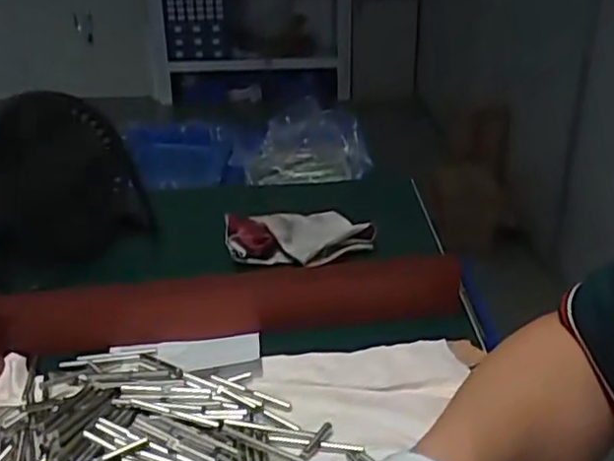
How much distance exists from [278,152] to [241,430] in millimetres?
1083

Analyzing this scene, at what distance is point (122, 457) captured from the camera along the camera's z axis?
33.4 cm

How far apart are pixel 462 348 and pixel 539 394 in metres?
0.13

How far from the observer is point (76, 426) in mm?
354

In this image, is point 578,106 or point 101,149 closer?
point 101,149

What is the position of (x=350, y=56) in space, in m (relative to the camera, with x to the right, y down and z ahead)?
(0.154, -0.619, 2.340)

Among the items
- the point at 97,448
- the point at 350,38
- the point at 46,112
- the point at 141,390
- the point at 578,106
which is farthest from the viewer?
the point at 350,38

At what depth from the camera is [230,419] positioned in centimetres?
37.0

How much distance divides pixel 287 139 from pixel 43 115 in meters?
0.88

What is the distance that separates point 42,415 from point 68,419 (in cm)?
1.5

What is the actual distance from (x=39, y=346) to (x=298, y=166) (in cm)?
106.1

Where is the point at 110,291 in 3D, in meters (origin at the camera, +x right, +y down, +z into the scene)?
(-0.137, 0.042, 0.456)

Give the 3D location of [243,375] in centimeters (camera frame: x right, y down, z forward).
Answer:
(-3.9, 9.0, 40.6)

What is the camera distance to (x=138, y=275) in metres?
0.63

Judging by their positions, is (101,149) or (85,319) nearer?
(85,319)

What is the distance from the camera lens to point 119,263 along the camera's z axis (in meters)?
0.61

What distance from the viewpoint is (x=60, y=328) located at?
445 millimetres

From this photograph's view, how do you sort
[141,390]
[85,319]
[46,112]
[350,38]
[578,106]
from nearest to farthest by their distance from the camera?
[141,390] → [85,319] → [46,112] → [578,106] → [350,38]

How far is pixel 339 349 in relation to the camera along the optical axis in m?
0.44

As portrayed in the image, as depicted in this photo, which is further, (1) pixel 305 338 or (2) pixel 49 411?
(1) pixel 305 338

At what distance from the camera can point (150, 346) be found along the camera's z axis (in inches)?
17.67

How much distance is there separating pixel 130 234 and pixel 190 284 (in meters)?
0.18

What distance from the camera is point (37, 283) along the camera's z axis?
0.59m
